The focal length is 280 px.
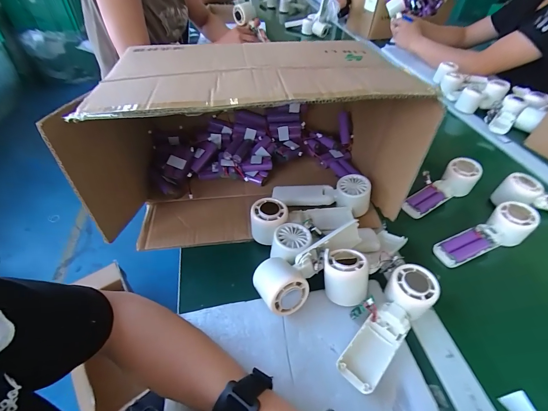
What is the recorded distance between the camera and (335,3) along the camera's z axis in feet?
3.969

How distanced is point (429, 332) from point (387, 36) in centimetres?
128.3

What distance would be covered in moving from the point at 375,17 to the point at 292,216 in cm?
115.5

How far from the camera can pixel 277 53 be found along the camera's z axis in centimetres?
48.2

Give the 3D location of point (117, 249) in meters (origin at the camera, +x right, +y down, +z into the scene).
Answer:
(-0.769, 0.217, 1.380)

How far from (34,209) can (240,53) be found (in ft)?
6.017

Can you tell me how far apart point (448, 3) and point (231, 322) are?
5.195 ft

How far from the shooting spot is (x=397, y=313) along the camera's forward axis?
1.129 feet

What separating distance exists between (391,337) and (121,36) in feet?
3.601

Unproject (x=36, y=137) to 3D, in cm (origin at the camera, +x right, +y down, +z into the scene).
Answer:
(-166.6, -48.1, 197.1)

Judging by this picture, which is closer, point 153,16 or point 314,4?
point 153,16

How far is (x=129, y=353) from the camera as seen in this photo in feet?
0.910

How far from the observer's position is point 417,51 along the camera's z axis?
42.08 inches

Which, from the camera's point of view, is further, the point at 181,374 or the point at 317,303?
the point at 317,303

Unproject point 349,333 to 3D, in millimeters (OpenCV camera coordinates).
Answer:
(93, 157, 344)

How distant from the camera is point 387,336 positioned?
0.335 m

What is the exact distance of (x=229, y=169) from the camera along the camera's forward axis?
0.517 m

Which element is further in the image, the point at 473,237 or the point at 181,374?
the point at 473,237

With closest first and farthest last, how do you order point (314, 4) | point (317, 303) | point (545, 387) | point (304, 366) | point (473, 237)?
point (304, 366)
point (317, 303)
point (473, 237)
point (545, 387)
point (314, 4)

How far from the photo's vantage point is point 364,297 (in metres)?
0.353

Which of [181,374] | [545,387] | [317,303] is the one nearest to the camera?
[181,374]

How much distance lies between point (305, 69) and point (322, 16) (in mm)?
1071

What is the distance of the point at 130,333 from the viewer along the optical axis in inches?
11.26
